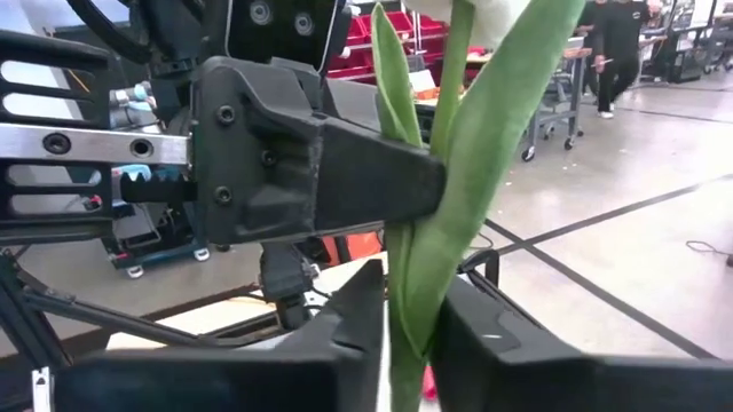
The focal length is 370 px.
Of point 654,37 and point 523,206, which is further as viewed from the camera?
point 654,37

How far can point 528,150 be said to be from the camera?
3.751m

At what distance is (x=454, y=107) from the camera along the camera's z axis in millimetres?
77

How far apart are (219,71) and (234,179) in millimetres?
31

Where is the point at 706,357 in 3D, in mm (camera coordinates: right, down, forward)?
(1382, 610, 1506)

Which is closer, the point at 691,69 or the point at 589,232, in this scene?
the point at 589,232

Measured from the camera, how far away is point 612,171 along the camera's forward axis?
10.607ft

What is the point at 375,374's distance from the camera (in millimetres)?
70

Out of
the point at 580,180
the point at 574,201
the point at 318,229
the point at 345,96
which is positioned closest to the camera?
the point at 318,229

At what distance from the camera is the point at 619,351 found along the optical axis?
1.576 metres

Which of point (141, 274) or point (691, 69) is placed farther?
point (691, 69)

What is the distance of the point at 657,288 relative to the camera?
6.209 feet

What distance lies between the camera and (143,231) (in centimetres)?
251.4

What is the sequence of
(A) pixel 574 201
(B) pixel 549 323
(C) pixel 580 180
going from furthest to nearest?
(C) pixel 580 180 > (A) pixel 574 201 > (B) pixel 549 323

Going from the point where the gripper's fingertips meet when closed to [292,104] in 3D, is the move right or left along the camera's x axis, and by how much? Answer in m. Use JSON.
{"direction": "left", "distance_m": 0.033}

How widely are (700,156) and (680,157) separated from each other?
0.498 ft

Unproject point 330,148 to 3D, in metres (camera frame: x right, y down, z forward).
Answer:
(-0.009, -0.015, 0.094)

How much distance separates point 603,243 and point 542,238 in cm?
34.8

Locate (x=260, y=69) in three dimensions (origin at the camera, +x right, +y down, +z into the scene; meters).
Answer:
(-0.033, -0.042, 0.113)

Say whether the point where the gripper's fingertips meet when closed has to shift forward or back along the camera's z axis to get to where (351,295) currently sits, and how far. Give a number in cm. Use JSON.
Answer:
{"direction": "back", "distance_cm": 3.2}

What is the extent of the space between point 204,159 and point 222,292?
232.0 centimetres

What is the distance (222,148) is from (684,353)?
2.072 m

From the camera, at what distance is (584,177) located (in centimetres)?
318.3

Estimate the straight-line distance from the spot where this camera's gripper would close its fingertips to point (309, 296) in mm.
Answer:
671

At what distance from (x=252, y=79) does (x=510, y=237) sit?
2593 millimetres

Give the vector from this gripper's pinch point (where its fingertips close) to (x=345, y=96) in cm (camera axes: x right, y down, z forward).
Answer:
(-1.9, -5.9, 2.5)

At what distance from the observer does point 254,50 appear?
0.146m
